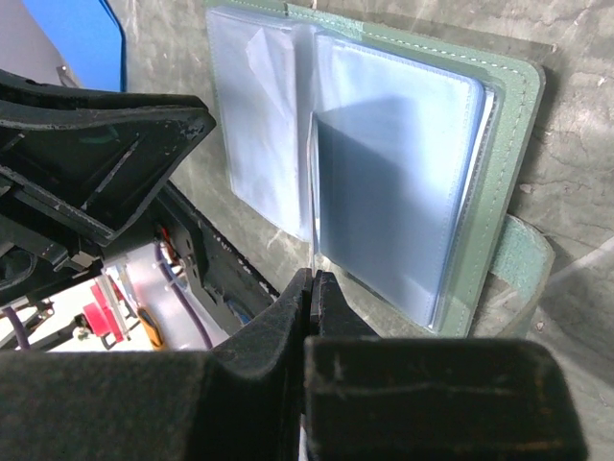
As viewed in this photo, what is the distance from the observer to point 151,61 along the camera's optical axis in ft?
0.97

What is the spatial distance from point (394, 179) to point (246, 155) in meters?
0.09

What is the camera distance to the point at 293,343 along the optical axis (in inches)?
3.38

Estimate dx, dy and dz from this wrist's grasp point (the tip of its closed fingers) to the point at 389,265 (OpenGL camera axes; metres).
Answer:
(0.028, 0.004, -0.010)

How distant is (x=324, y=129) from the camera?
0.16 metres

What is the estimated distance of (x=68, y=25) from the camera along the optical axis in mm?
399

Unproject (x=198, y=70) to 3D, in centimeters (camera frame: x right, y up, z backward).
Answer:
(-6.2, 9.2, -24.2)

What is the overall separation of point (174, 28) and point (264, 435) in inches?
9.80

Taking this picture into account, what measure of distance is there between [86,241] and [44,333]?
1.32 m

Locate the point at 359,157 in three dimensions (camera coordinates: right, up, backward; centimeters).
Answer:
(1.9, 2.6, -14.8)

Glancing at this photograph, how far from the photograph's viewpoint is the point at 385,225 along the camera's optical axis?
15.2 cm

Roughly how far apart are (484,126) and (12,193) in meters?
0.19

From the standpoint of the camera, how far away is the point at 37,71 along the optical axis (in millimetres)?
558

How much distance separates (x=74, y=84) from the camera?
0.55 meters

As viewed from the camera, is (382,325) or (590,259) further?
(382,325)

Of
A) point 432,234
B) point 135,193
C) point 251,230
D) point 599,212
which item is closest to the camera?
point 599,212

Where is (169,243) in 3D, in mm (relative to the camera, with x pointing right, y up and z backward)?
(-131, -12, -406)

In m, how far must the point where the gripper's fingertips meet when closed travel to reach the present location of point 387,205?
0.04

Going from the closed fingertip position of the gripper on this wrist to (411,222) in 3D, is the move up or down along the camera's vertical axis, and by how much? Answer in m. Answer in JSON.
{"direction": "up", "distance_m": 0.021}

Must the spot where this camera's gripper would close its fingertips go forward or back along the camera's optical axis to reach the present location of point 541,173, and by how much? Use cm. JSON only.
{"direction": "back", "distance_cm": 4.6}

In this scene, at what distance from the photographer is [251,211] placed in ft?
0.85

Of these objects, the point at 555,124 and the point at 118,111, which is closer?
the point at 555,124

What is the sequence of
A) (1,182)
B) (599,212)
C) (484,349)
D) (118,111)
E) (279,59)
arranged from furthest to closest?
(118,111) → (1,182) → (279,59) → (599,212) → (484,349)

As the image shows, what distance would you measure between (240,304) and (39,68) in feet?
1.49

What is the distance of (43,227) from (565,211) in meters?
0.21

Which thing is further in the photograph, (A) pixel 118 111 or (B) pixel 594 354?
(A) pixel 118 111

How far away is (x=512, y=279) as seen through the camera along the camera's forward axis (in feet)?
0.40
